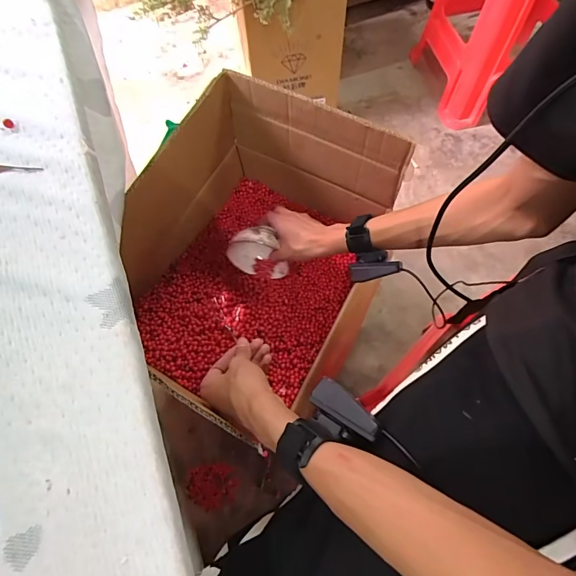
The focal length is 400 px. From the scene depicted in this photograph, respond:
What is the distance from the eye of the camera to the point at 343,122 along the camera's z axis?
1.805 ft

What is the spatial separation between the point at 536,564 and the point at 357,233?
0.384 meters

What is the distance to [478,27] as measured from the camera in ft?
3.510

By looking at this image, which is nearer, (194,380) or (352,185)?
(194,380)

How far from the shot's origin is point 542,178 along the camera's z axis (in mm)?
342

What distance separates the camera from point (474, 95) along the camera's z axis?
1.174m

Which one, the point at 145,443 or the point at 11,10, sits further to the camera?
the point at 11,10

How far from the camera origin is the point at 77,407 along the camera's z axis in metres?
0.252

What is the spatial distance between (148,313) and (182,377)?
0.139m

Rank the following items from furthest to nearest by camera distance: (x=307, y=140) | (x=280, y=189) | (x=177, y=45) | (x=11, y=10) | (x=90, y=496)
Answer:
(x=177, y=45), (x=280, y=189), (x=307, y=140), (x=11, y=10), (x=90, y=496)

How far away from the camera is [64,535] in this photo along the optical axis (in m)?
0.224

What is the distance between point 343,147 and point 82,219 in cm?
40.9

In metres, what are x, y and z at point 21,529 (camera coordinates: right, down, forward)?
(-0.152, 0.138, 0.228)

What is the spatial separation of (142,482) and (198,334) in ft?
1.288

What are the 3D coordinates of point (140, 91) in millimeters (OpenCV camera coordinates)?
(-529, -702, 1423)

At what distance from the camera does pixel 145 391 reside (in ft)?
0.854

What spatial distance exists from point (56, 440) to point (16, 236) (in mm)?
163

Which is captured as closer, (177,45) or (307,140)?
(307,140)

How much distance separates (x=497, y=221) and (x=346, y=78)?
47.45 inches

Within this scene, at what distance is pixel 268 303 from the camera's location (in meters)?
0.686

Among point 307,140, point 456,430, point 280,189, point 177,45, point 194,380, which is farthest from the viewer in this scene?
point 177,45

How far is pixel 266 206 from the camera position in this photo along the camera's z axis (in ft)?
2.630

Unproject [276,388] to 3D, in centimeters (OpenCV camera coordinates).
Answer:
(-1.7, 14.9, 58.9)
